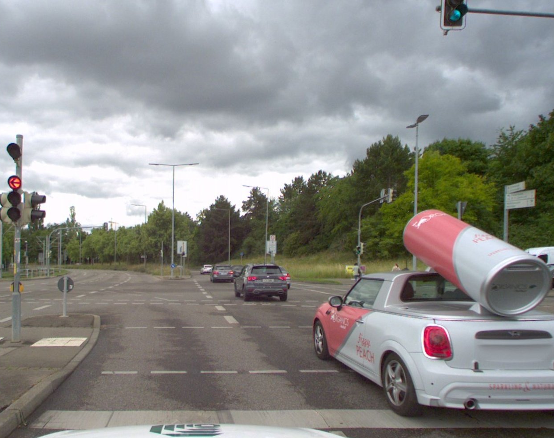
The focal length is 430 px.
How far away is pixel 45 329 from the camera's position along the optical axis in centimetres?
856

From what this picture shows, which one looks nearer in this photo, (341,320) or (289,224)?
(341,320)

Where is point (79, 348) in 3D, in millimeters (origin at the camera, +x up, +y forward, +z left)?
(-2216, 6792, 3422)

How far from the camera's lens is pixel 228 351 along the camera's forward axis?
723 cm

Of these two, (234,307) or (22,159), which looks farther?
(234,307)

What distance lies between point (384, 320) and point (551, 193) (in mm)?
54217

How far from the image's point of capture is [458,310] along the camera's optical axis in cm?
462

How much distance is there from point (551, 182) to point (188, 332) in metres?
52.1

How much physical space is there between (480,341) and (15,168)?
298 inches

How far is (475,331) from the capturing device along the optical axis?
405 cm

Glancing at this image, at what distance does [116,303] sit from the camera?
50.1 feet

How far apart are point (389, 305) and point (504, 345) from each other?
120cm

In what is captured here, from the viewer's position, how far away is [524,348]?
4012 mm

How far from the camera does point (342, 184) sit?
6215 centimetres

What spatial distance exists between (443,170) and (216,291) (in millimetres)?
36610

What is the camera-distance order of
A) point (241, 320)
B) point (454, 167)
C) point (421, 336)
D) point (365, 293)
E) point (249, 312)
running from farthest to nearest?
point (454, 167) > point (249, 312) > point (241, 320) > point (365, 293) > point (421, 336)

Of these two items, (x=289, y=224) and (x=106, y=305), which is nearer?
(x=106, y=305)

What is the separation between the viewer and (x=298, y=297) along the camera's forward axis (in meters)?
19.2

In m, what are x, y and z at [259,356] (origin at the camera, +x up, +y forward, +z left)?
(-2.19, 6.89, 0.30)

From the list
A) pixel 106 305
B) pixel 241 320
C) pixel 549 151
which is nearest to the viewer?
pixel 241 320

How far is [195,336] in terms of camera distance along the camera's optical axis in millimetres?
8490

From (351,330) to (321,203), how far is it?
60789 millimetres

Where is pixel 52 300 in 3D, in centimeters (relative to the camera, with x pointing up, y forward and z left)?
(-326, 1595, 919)
